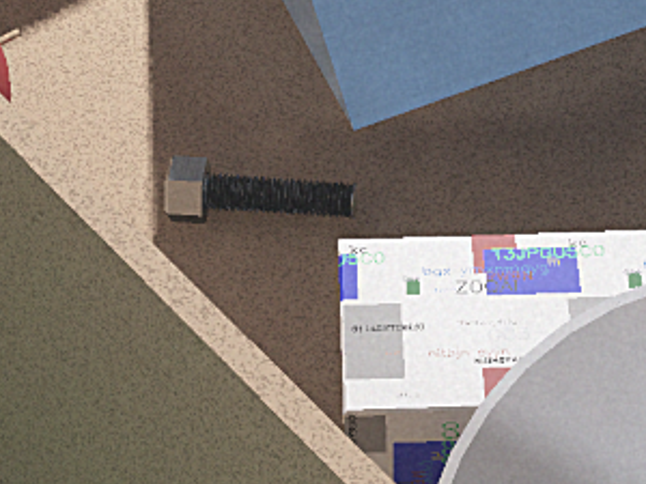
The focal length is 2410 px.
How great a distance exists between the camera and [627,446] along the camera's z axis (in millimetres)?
612

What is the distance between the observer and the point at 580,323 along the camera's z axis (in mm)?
597

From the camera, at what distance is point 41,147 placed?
1.783 ft

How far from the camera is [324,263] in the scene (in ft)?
2.441

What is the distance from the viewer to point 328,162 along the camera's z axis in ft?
2.540

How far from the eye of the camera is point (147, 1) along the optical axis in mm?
830

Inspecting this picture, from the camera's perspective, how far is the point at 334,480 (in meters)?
0.480
